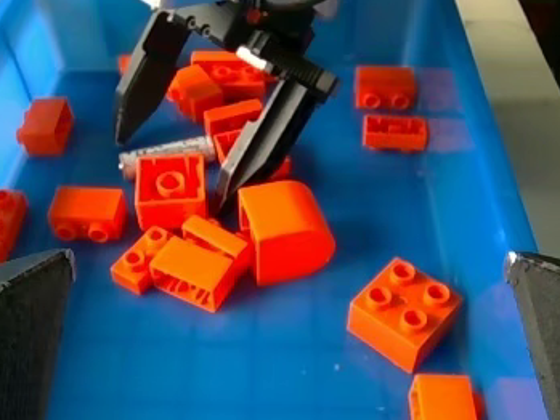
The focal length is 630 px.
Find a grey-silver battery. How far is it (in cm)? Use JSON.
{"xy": [199, 145], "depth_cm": 30.0}
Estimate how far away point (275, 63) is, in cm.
25.1
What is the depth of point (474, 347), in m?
0.224
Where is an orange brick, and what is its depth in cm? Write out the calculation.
Position in the image: (403, 313)
Edges: (366, 287), (440, 338)
Size in pixels = sqrt((440 - 366)^2 + (338 - 287)^2) = 90 px
Actual size ≈ 3.1 cm
Distance = focal length * actual size / size in pixels = 630 * 3.1 / 90 = 21.7 cm
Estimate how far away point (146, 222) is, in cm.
26.9
